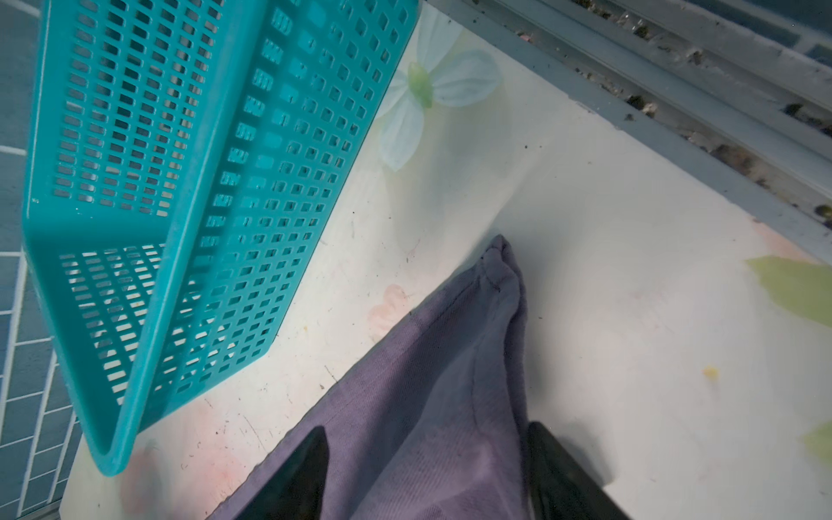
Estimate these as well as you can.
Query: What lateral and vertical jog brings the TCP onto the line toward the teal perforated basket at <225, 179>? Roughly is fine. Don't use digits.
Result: Nine centimetres left; six centimetres up
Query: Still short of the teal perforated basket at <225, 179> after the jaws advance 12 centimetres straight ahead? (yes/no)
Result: No
